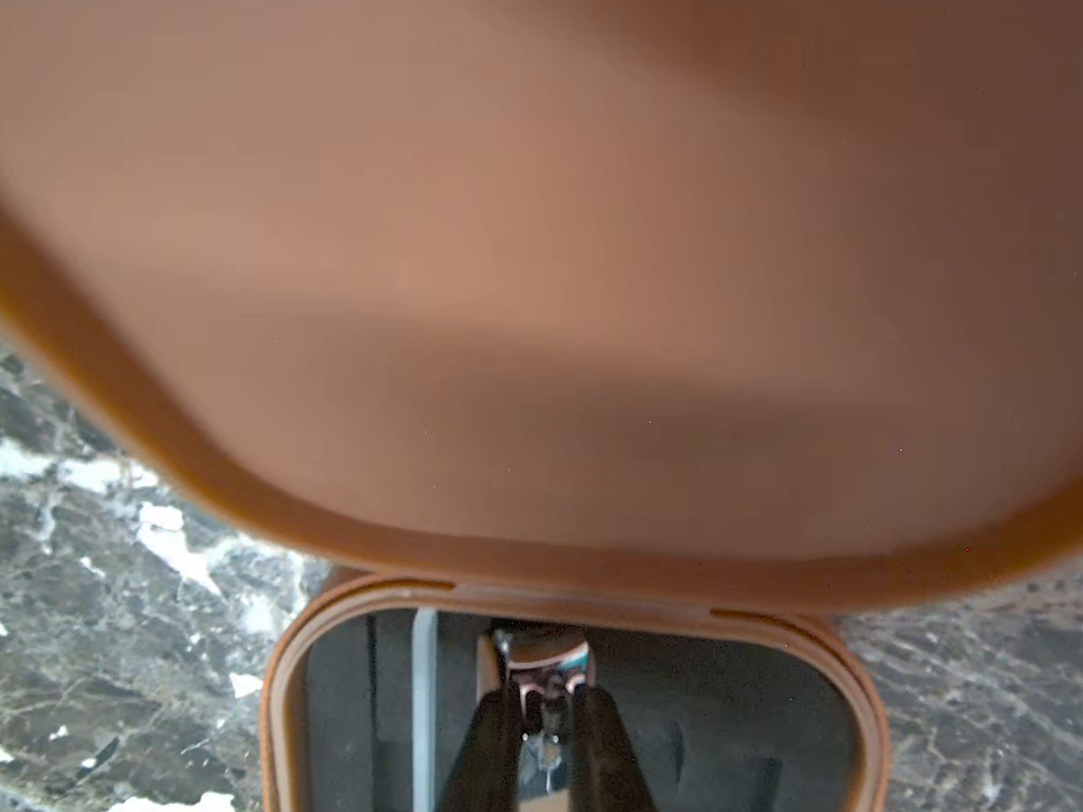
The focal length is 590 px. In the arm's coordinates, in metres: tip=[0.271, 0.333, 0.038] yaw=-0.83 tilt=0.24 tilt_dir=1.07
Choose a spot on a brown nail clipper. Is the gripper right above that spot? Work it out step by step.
Brown nail clipper: at (550, 755)
Spot straight below the gripper: (549, 666)
Error right in the picture ~ 0.000 m
Error up in the picture ~ -0.016 m
Picture right, in the arm's axes = (cos(yaw), sin(yaw)) = (cos(-0.83), sin(-0.83)) = (0.675, -0.738)
Picture up, in the arm's axes = (-sin(yaw), cos(yaw)) = (0.738, 0.675)
Move = error right * picture right + error up * picture up = 0.000 * (0.675, -0.738) + (-0.016) * (0.738, 0.675) = (-0.012, -0.011) m
Target = tip + move = (0.271, 0.333) + (-0.012, -0.011) = (0.259, 0.322) m
Distance to move = sqrt((-0.012)**2 + (-0.011)**2) = 0.016 m
Lined up (within 0.02 m)? 0.016 < 0.02, so yes
